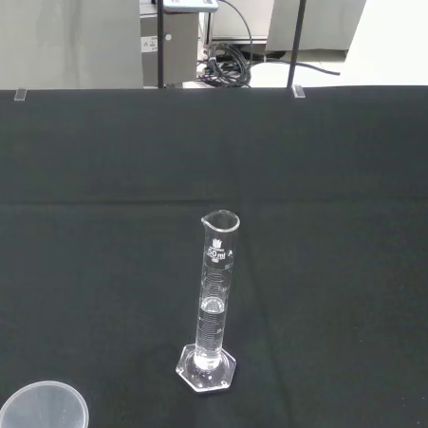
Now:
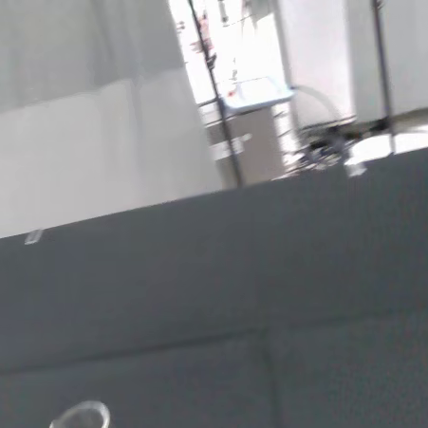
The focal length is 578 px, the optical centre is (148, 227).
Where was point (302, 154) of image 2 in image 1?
[206, 64]
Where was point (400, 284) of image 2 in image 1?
[331, 183]
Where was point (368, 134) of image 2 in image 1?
[264, 59]
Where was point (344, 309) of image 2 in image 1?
[294, 193]
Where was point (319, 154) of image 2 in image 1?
[222, 68]
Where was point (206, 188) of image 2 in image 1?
[128, 77]
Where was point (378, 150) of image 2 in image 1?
[275, 76]
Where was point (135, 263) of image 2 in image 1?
[127, 133]
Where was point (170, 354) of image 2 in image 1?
[169, 205]
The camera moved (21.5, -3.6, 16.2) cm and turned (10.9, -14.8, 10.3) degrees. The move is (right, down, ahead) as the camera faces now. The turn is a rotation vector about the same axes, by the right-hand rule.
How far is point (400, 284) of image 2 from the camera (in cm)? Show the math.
Same point in image 1: (331, 183)
Lens distortion: small
With the camera's turn undone = (331, 183) rotated by (-10.9, 14.8, -10.3) degrees = (511, 244)
Shift in x = 511 - 400 = 111 px
Pixels from centre = 511 - 148 = 363 px
Depth = (focal length × move right - pixels from centre × move ahead) / shift = (578 × 21.5 - 363 × 16.2) / 111 = (12427 - 5880.6) / 111 = 6546.4 / 111 = 59.0 cm
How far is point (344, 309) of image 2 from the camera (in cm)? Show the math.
Same point in image 1: (294, 193)
Lens distortion: small
With the camera's turn undone = (294, 193) rotated by (-10.9, 14.8, -10.3) degrees = (469, 263)
Shift in x = 469 - 344 = 125 px
Pixels from centre = 469 - 148 = 321 px
Depth = (focal length × move right - pixels from centre × move ahead) / shift = (578 × 21.5 - 321 × 16.2) / 125 = (12427 - 5200.2) / 125 = 7226.8 / 125 = 57.8 cm
